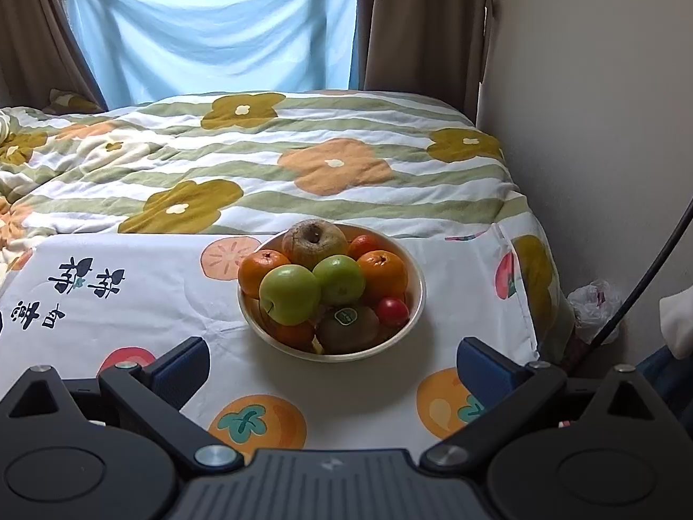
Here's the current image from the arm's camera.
3 centimetres wide hole, the kiwi near (346,329) pass or not -> no
So how long's the kiwi near (346,329)? Use centimeters. -> 6.2 centimetres
What's the distance between the kiwi near (346,329) and the flowered quilt near (237,164)? Use centimeters. -> 75.4 centimetres
